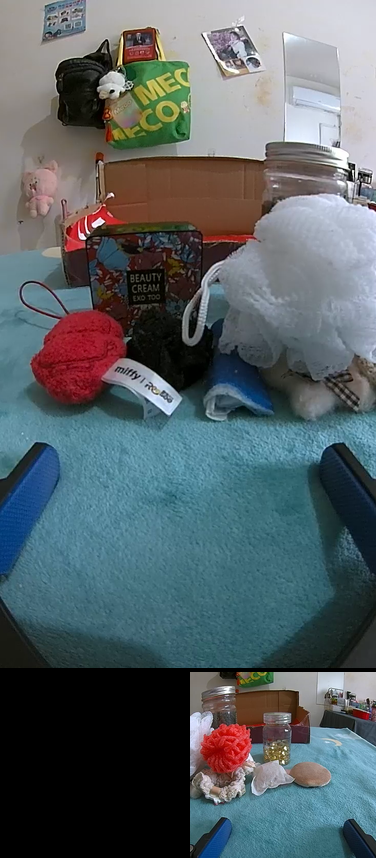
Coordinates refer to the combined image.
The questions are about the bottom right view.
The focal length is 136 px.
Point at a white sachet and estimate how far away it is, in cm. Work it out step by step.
Pixel: (269, 777)
Edge pixels: (251, 783), (285, 770)
Size in pixels = √((285 - 251)² + (783 - 770)²) = 36 px
Physical size ≈ 4.4 cm
Distance from the camera = focal length · physical size / size in pixels = 136 · 4.4 / 36 = 16.6 cm
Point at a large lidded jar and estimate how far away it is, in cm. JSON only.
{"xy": [219, 705], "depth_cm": 15.8}
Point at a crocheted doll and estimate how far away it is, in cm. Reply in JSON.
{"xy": [221, 784], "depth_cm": 14.2}
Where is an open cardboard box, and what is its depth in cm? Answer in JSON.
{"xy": [270, 707], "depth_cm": 47.4}
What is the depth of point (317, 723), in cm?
134.8
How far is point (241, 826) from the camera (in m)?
0.109
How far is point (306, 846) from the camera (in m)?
0.095
